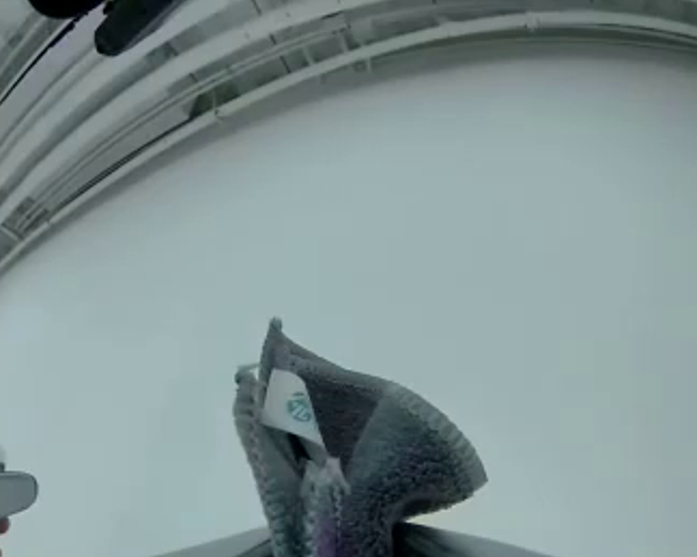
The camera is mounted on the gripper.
(1) What's the distance to the spot at (x=226, y=433) from the camera position?
A: 603 mm B: 315 mm
Solution: A
(2) From where this photo was taken, how far away is the spot at (x=599, y=123)?
A: 385 mm B: 821 mm
Solution: B
(3) Next: the spot at (x=601, y=409) or the spot at (x=74, y=515), which is closer to the camera?
A: the spot at (x=601, y=409) B: the spot at (x=74, y=515)
Solution: A
(4) depth from camera for the spot at (x=220, y=284)
A: 443 mm B: 1654 mm C: 3198 mm D: 856 mm
Solution: D
(5) The spot at (x=551, y=102) is further than the spot at (x=609, y=487) by how much?
A: 878 mm B: 570 mm C: 370 mm
Solution: B
(6) Straight-line distance, the spot at (x=551, y=102) to the spot at (x=220, y=284)?
A: 1141 mm B: 560 mm C: 275 mm D: 2323 mm
Solution: A
